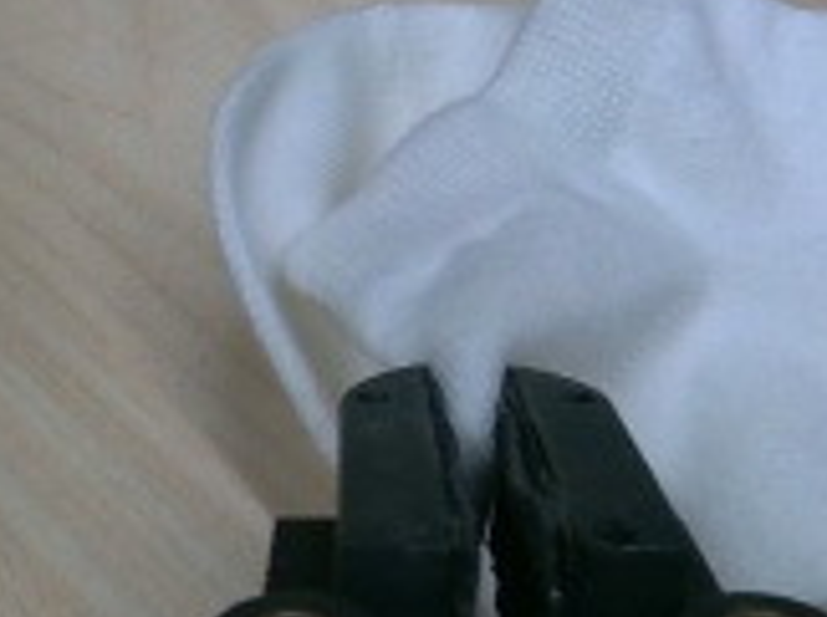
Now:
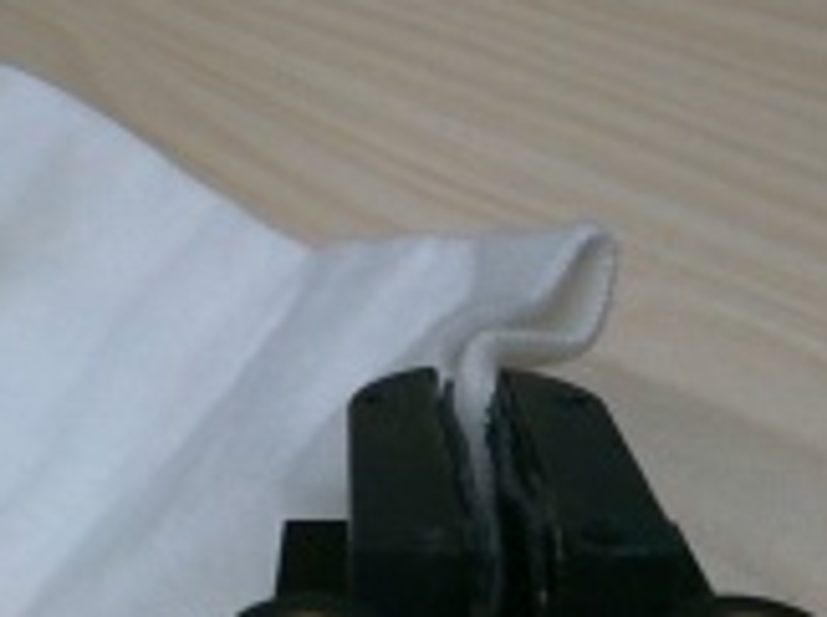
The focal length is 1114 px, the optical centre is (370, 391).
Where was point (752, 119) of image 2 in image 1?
out of view
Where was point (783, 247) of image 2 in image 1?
out of view
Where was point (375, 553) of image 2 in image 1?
on the gripper
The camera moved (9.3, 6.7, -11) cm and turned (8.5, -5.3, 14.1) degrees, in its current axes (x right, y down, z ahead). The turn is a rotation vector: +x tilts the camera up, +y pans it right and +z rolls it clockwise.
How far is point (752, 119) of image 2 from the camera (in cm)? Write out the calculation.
Match in image 1: out of view, so can't triangulate
Depth ~ 21.6 cm
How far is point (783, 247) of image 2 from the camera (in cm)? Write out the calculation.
Match in image 1: out of view, so can't triangulate
Depth ~ 20.0 cm
